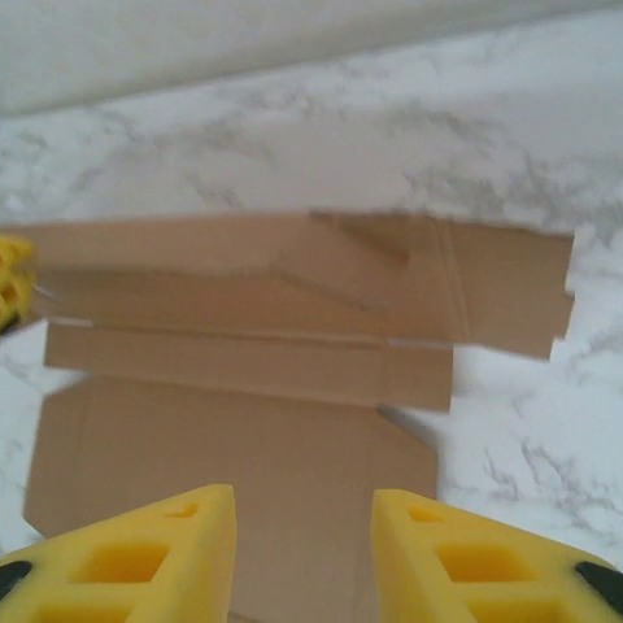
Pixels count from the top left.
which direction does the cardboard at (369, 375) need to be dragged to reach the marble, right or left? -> Right.
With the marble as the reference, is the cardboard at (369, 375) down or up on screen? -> Down.
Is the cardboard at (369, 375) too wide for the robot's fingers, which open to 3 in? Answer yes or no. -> No.
